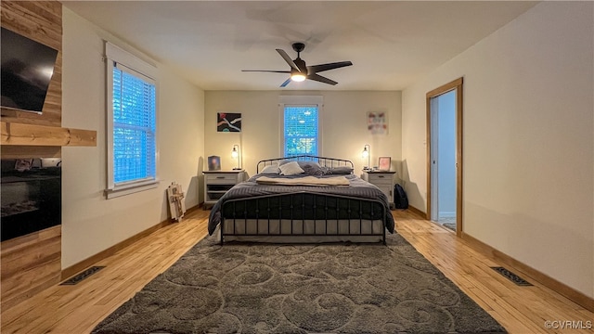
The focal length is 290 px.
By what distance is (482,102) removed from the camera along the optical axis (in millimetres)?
3393

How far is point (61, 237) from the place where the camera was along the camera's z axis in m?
2.56

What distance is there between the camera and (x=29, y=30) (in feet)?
7.50

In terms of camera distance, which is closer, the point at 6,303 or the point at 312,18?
the point at 6,303

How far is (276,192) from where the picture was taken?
3533 millimetres

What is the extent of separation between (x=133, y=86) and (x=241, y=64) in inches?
57.7

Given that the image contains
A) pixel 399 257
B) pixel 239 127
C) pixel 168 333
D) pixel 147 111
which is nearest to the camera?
pixel 168 333

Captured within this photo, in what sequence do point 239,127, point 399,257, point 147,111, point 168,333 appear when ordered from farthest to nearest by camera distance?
point 239,127 > point 147,111 > point 399,257 > point 168,333

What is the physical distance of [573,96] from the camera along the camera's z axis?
2.24m

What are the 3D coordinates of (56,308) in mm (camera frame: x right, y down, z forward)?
(-1728, 1015, 2113)

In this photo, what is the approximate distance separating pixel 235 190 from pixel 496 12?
10.5 feet

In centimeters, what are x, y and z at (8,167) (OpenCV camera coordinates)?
(-209, 0, 213)

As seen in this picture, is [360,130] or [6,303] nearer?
[6,303]

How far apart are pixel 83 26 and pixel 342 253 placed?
11.3 feet

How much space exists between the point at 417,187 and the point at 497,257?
2363 mm

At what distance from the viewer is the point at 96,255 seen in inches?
118

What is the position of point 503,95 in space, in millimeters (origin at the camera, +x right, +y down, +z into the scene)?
(2123, -740, 3029)

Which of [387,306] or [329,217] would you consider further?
[329,217]

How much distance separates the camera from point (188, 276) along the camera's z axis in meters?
2.61

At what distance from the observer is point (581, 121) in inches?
85.6

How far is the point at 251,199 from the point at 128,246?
5.17ft

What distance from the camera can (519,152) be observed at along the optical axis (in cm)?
279

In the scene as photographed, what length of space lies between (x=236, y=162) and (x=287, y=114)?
1.48 m
